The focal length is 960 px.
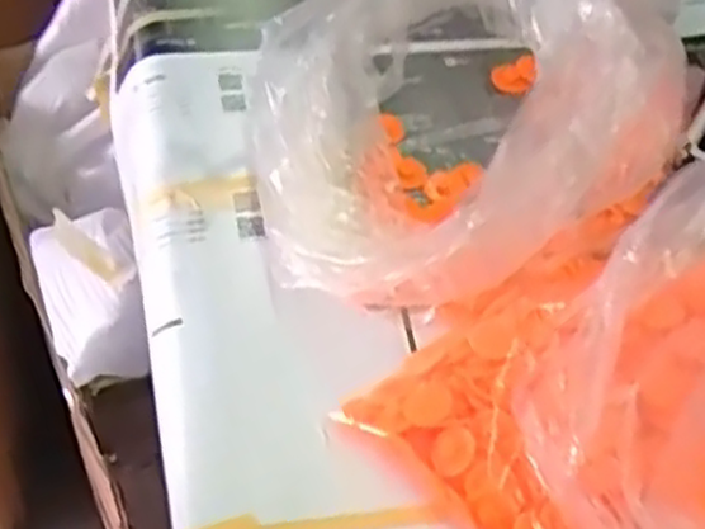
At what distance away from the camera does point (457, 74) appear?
570 millimetres

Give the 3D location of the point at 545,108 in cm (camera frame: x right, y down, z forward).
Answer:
(8.7, -7.0, 43.4)

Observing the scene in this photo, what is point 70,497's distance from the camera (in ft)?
3.41

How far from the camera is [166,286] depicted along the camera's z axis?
46.4 cm

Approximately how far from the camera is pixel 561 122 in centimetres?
43.7

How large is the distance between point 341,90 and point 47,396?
0.55 metres

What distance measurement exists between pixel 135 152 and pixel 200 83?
0.06 meters

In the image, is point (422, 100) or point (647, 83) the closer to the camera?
point (647, 83)

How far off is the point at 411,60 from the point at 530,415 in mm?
249

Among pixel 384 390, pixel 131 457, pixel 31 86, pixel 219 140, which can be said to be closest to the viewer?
pixel 384 390

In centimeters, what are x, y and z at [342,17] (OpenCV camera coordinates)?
(-0.5, -12.7, 49.6)

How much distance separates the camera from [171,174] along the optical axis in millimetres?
508

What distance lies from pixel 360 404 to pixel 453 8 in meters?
0.26

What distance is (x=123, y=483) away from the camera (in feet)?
2.33

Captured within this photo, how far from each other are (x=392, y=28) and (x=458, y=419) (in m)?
0.24

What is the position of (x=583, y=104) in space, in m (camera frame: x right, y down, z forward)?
(0.105, -0.073, 0.442)

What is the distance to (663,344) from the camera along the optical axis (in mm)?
421

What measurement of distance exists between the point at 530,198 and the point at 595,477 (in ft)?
0.41

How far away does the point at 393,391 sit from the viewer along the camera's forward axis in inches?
16.45

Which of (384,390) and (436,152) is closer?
(384,390)

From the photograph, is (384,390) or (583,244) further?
(583,244)

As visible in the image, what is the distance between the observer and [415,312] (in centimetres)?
45.5

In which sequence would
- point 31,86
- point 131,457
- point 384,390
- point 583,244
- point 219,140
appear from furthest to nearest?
point 31,86 > point 131,457 > point 219,140 > point 583,244 > point 384,390
